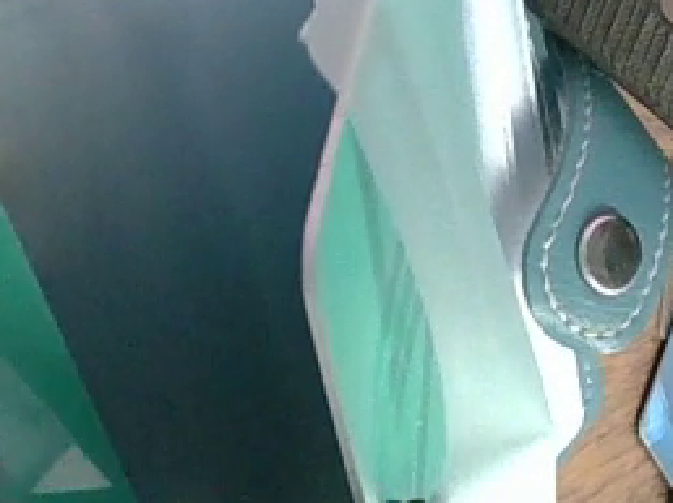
**distance camera the surface at (x=546, y=118)
No need to be exact.**
From the viewpoint of this photo, the surface at (x=546, y=118) is 0.12 metres away.

**distance camera the surface at (x=264, y=475)
No need to be exact.**
From the viewpoint of this photo, the surface at (x=264, y=475) is 0.09 metres away.

**distance camera the surface at (x=1, y=235)
No need to be exact.**
From the viewpoint of this photo, the surface at (x=1, y=235) is 0.07 metres away.

